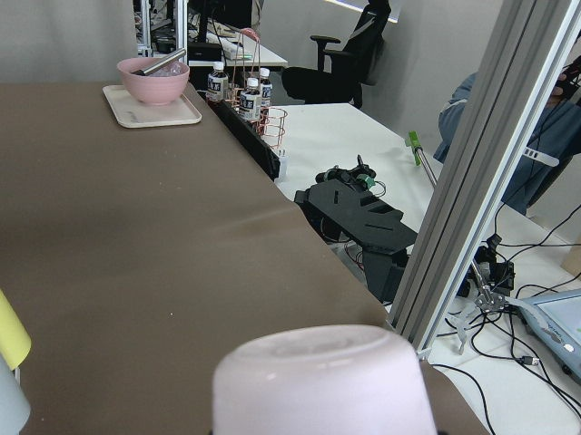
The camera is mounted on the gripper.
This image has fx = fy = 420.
camera depth of the surface at <410, 234>: 0.79 meters
the surface at <237, 117> depth from viewpoint: 1.10 meters
more remote of the surface at <459, 373> and the surface at <483, 180>: the surface at <459, 373>
distance between the surface at <459, 373> and the surface at <410, 234>: 0.25 meters
line length the surface at <483, 180> to the surface at <507, 258>: 0.65 meters
straight-line distance the surface at <179, 286> to the surface at <237, 117>: 0.59 meters
the surface at <507, 258> z-depth: 0.98 meters
the surface at <414, 374> range from camera: 0.11 meters
